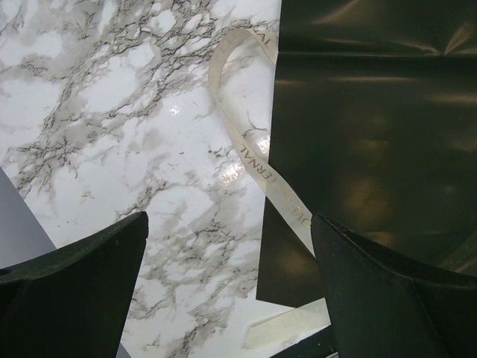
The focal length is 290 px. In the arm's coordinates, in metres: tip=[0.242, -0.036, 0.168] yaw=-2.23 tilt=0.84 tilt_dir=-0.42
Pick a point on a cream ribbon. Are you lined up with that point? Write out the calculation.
Cream ribbon: pixel (279, 328)
Spot straight below the gripper: (272, 191)
Error right in the image ~ 0.007 m
Error up in the image ~ -0.151 m
Image right, in the arm's axes = (cos(yaw), sin(yaw)) = (cos(-2.23), sin(-2.23)) = (-0.612, -0.790)
Image up, in the arm's axes = (-sin(yaw), cos(yaw)) = (0.790, -0.612)
Move = error right * image right + error up * image up = 0.007 * (-0.612, -0.790) + (-0.151) * (0.790, -0.612) = (-0.124, 0.087) m
Target = tip + move = (0.242, -0.036) + (-0.124, 0.087) = (0.118, 0.051) m
Length of the move = sqrt((-0.124)**2 + 0.087**2) = 0.151 m
Lined up (within 0.02 m)? 0.151 >= 0.02, so no
